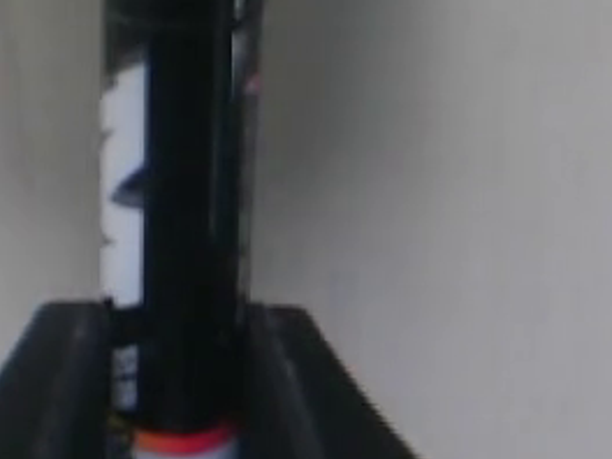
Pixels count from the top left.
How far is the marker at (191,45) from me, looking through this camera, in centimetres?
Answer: roughly 9 cm
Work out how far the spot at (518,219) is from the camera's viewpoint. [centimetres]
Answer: roughly 14 cm
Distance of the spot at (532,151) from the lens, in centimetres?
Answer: roughly 14 cm
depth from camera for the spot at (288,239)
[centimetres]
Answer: roughly 14 cm
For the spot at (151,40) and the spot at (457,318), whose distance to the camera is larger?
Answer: the spot at (457,318)
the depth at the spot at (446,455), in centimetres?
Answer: roughly 16 cm
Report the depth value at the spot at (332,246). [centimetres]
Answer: roughly 14 cm
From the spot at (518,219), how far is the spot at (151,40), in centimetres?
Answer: roughly 6 cm
